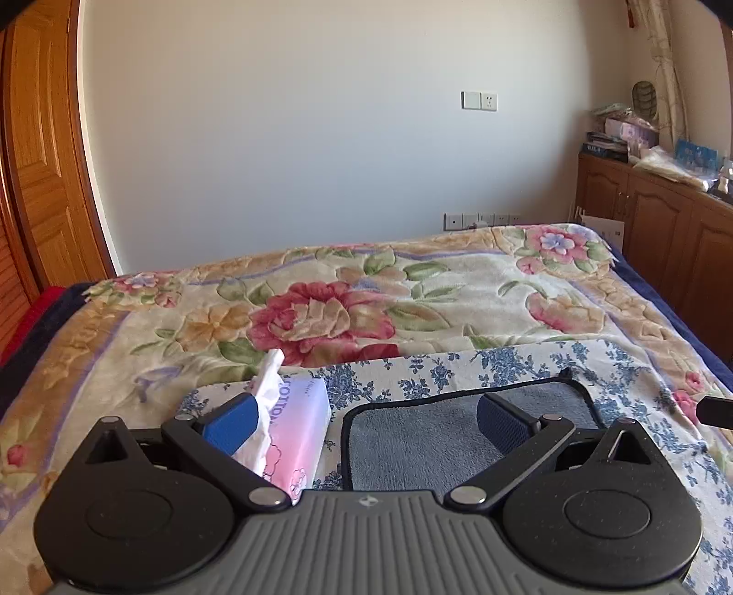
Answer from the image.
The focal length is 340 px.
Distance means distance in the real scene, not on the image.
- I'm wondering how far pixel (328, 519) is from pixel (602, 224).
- 164.3 cm.
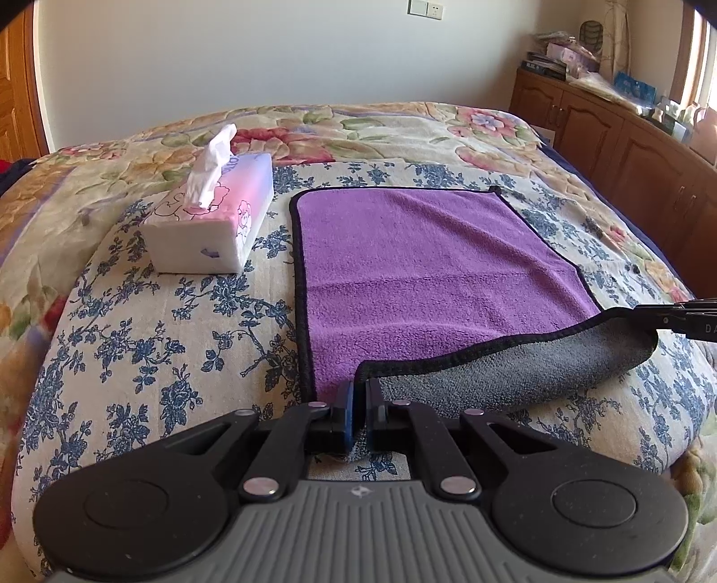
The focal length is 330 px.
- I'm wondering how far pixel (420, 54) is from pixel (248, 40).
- 79.3 cm.
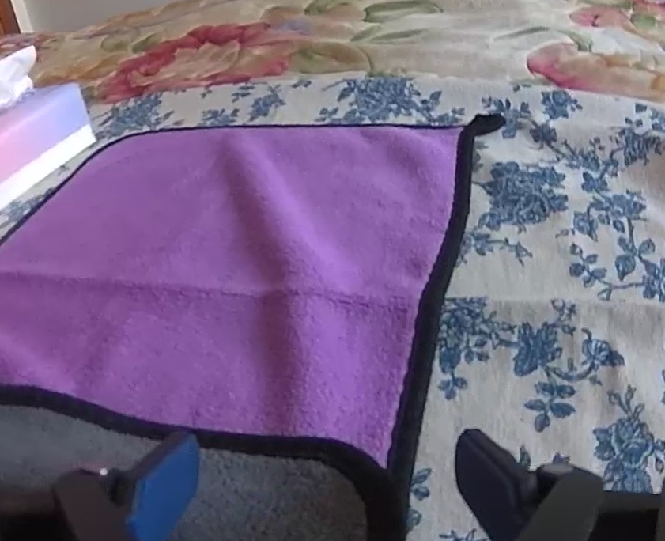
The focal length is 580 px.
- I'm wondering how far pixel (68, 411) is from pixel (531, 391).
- 17.2 cm.
